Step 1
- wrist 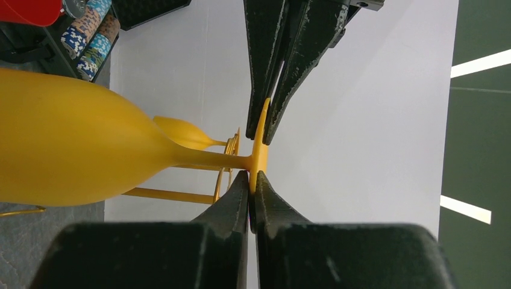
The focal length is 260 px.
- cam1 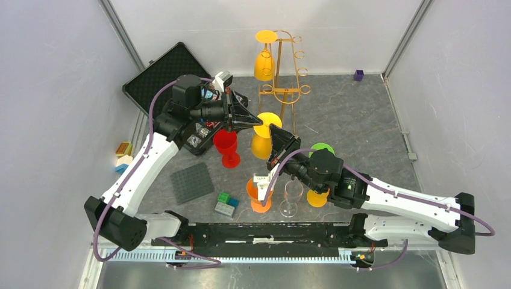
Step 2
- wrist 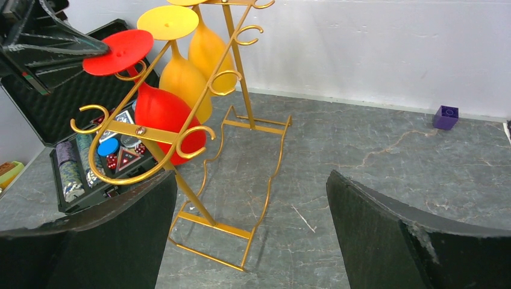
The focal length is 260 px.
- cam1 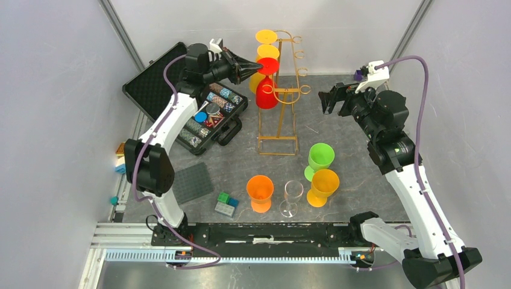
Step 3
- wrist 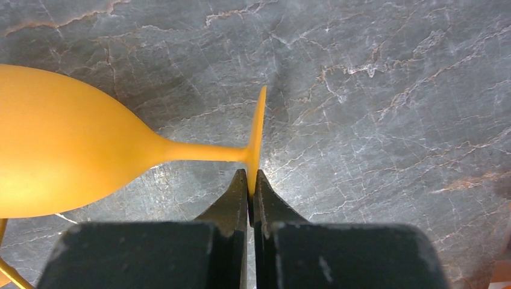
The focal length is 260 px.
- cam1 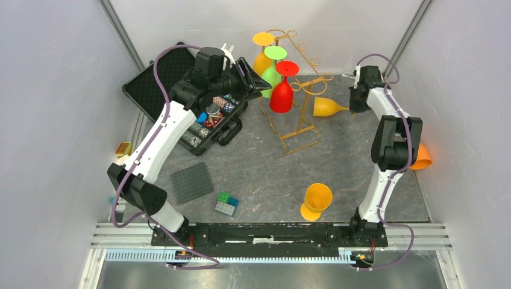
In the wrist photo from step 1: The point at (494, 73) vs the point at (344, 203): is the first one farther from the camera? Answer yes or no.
Yes
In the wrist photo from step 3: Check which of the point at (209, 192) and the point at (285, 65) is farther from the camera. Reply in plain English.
The more distant is the point at (209, 192).
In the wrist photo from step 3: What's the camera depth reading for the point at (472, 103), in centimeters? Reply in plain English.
The camera is 18.2 cm from the point at (472, 103).
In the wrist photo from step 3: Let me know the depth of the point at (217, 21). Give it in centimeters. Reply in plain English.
I'd say 16.0 cm.
